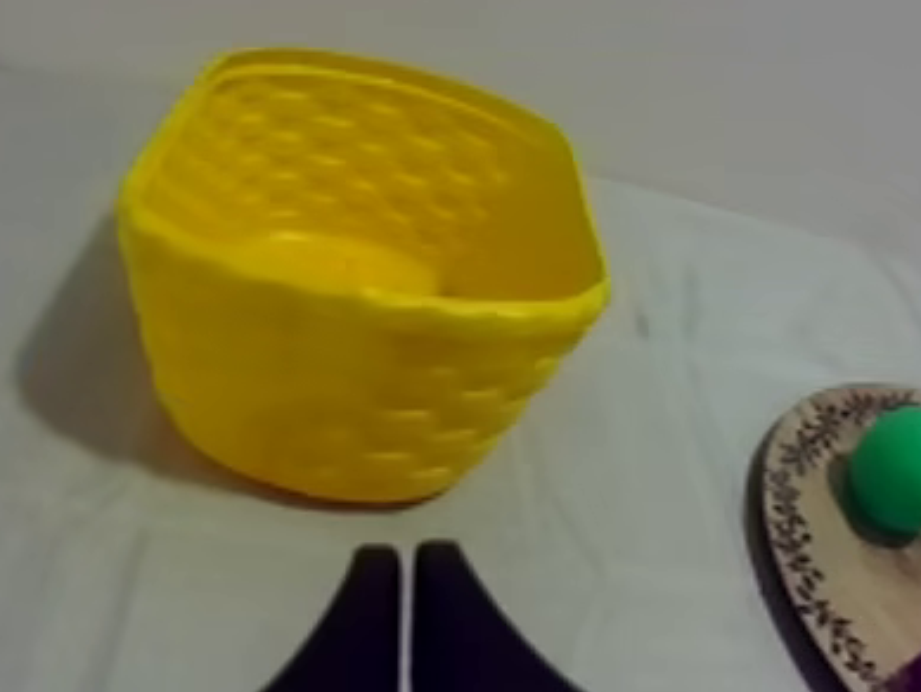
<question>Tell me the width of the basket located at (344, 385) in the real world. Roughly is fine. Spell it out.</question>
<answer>eighteen centimetres</answer>
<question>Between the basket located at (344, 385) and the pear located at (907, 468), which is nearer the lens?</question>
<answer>the basket</answer>
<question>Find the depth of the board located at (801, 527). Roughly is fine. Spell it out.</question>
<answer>forty-two centimetres</answer>
